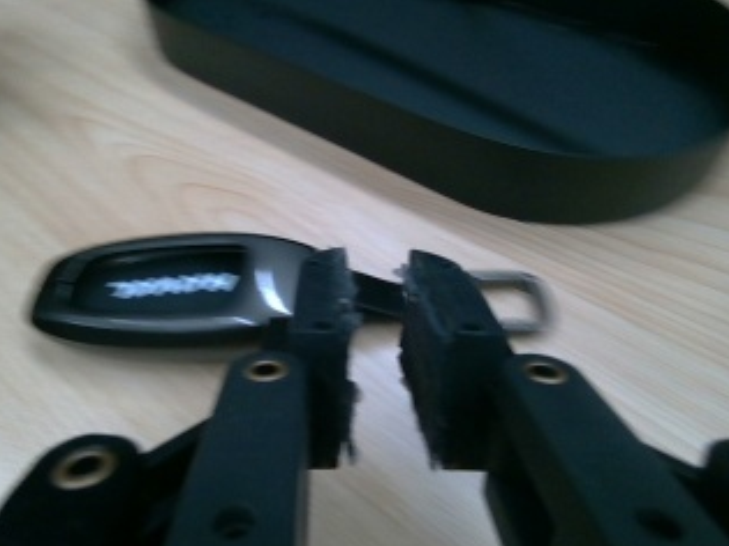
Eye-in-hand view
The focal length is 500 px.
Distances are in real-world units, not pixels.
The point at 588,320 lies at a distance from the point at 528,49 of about 6.1 inches.
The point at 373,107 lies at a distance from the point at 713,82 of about 6.1 inches.
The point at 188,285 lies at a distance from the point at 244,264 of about 0.7 inches.
